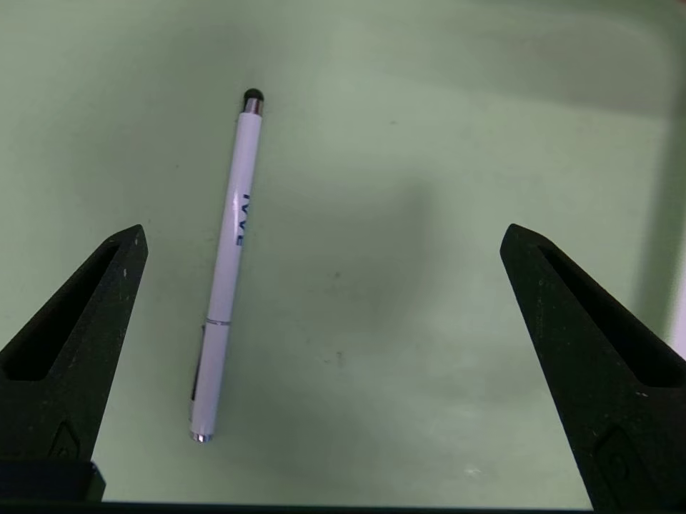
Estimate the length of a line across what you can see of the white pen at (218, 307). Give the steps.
Physical size ≈ 14.7 cm
Edges: (198, 441), (253, 88)
Size in the image = √((253 − 198)² + (441 − 88)²) = 357 px
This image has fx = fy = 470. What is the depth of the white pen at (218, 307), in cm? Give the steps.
Depth = focal length × physical size / size in the image = 470 × 14.7 / 357 = 19.4 cm
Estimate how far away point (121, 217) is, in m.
0.200
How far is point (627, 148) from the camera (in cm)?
18.4
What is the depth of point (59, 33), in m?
0.212
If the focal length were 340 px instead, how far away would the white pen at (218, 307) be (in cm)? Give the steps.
Depth = focal length × physical size / size in the image = 340 × 14.7 / 357 = 14.0 cm
